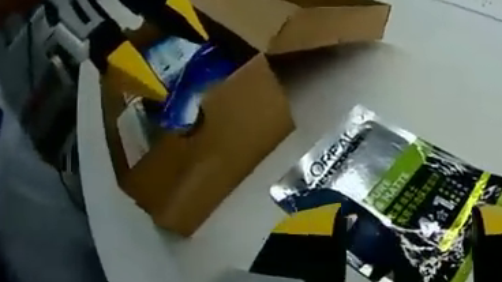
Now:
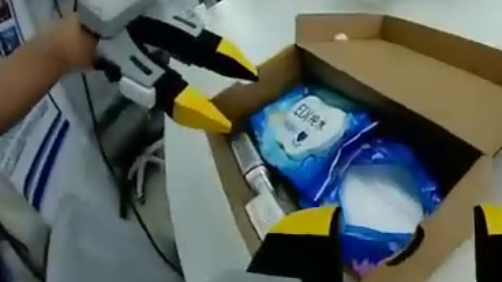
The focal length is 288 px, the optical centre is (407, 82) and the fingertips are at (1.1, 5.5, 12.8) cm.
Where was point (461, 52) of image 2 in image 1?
out of view
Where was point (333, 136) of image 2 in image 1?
[184, 63]
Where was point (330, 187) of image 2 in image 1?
[173, 101]
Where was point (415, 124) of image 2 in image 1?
[230, 40]
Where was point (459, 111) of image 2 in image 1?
[256, 25]
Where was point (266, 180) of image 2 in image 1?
[140, 107]
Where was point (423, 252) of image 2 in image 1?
[211, 135]
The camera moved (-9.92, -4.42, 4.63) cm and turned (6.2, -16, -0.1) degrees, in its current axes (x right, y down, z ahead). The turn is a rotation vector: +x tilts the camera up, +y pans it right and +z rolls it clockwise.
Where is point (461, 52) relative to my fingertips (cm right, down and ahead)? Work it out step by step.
Same point in image 1: out of view, so can't triangulate
Depth by eye ≈ 35.6 cm
Right of the camera ≈ 6.8 cm
Down from the camera ≈ -3.8 cm
From the fingertips = (right, down, depth) - fingertips = (6.8, -3.8, 35.6) - (1.1, 5.5, 12.8) = (5.7, -9.3, 22.8) cm
Would closing now pinch that exact spot? no
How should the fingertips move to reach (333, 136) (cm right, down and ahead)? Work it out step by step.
Same point in image 1: (184, 63)
Lens distortion: too large to triangulate
Depth by eye ≈ 26.8 cm
Right of the camera ≈ -7.1 cm
Down from the camera ≈ 5.3 cm
From the fingertips = (right, down, depth) - fingertips = (-7.1, 5.3, 26.8) - (1.1, 5.5, 12.8) = (-8.2, -0.2, 14.0) cm
Would closing now pinch that exact spot? no
